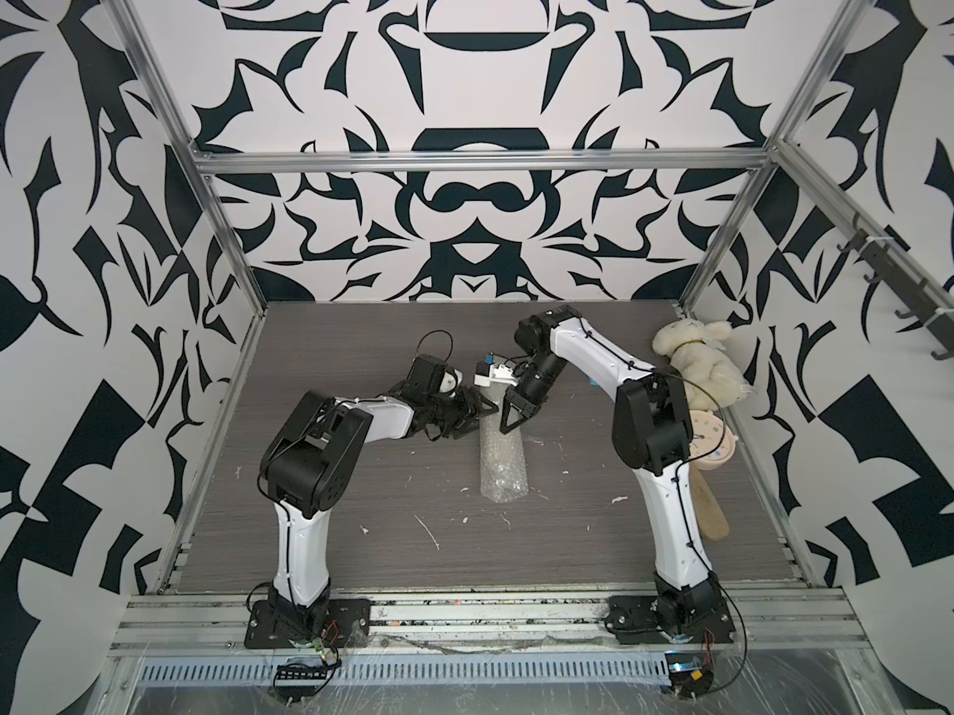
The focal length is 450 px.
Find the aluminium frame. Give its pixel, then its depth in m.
(169, 652), 0.726 m
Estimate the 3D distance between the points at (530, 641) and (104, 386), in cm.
80.6
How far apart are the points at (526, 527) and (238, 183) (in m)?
0.941
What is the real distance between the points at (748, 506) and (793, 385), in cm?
25.7
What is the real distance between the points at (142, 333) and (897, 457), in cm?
126.5
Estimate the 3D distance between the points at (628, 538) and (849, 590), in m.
0.367
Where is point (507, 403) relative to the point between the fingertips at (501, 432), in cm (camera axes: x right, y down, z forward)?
0.7, -6.1, -2.9
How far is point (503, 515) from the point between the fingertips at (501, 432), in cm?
15.7
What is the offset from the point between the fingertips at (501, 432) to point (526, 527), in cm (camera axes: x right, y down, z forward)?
4.3, 17.4, -3.1
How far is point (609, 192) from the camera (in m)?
1.023
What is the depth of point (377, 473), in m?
0.928
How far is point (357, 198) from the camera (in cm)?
103.5
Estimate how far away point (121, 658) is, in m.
0.726
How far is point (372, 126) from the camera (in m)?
0.905
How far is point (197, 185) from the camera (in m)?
0.970
